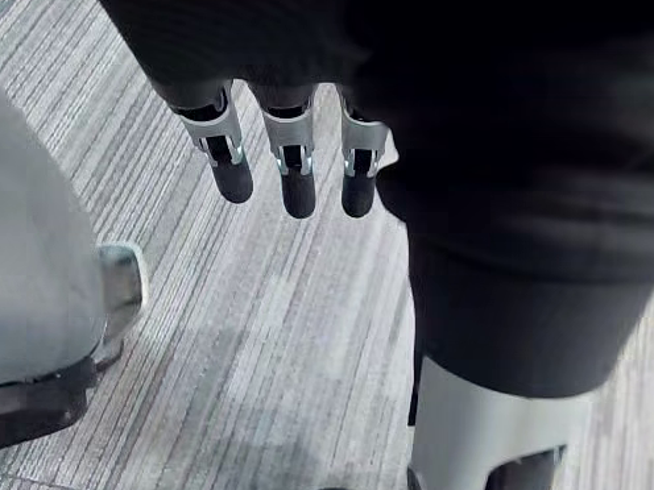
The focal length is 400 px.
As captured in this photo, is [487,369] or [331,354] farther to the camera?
[331,354]

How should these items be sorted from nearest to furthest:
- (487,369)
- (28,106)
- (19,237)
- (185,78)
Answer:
(487,369), (185,78), (19,237), (28,106)

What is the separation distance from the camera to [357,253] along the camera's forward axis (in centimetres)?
53.6

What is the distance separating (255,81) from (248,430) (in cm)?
42.7

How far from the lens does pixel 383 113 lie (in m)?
0.06

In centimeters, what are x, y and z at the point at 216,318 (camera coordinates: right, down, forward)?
(-12.0, 8.1, 45.2)

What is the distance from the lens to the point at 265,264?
487 mm

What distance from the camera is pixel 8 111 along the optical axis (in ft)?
0.47

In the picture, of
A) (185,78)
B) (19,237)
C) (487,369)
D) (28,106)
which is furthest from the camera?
(28,106)

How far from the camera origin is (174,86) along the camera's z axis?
9.4cm

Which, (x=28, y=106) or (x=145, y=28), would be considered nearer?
(x=145, y=28)

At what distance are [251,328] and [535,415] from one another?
0.42 m

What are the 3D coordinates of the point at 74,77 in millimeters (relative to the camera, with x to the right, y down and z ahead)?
(-259, -173, 460)

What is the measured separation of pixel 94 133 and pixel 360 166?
0.40 m

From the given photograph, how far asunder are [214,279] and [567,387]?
435 mm

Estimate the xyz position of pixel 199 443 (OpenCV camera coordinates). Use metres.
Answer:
(-0.129, 0.203, 0.417)

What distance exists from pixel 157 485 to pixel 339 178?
15.66 inches

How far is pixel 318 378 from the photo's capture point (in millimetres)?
476

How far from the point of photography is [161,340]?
0.43 metres

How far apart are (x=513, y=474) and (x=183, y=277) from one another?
1.403 feet

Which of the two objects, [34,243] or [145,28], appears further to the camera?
[34,243]

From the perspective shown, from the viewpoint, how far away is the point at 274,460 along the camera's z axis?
437 mm

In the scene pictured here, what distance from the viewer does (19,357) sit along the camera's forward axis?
0.449ft
